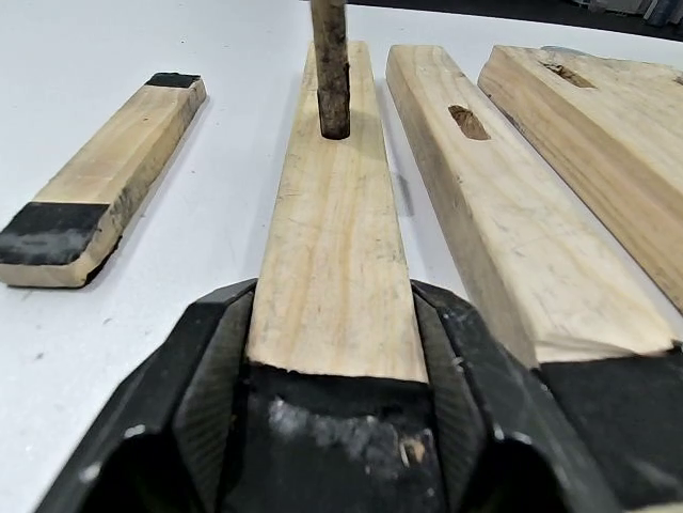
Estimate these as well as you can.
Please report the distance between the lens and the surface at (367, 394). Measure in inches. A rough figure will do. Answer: 3 inches.
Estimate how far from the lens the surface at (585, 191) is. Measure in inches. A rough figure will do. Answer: 6 inches.
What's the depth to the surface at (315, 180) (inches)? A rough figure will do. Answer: 4 inches.
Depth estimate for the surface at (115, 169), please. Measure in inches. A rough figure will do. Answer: 4 inches.
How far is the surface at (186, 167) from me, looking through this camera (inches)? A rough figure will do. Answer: 5 inches.
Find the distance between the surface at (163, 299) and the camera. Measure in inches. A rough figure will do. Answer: 4 inches.
